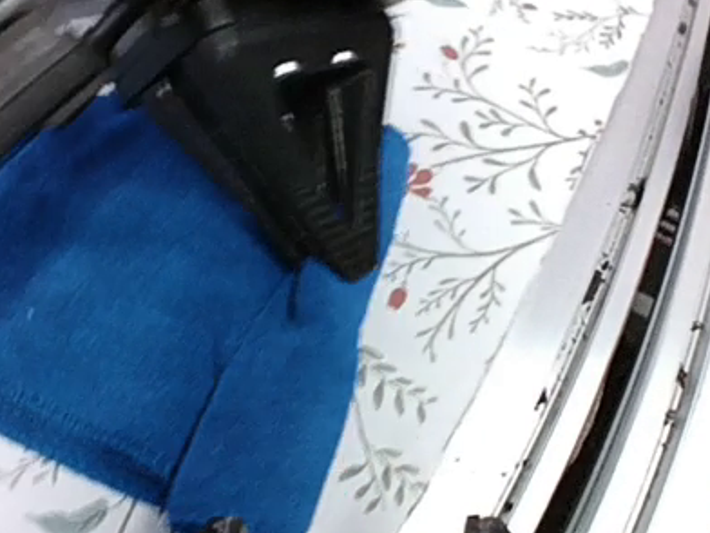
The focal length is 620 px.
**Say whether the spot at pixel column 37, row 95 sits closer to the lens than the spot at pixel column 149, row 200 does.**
Yep.

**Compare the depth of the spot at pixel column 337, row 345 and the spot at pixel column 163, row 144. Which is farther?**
spot at pixel column 163, row 144

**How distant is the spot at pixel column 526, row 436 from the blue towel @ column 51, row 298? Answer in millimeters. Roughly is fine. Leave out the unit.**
161

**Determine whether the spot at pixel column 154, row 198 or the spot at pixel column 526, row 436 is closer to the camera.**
spot at pixel column 526, row 436

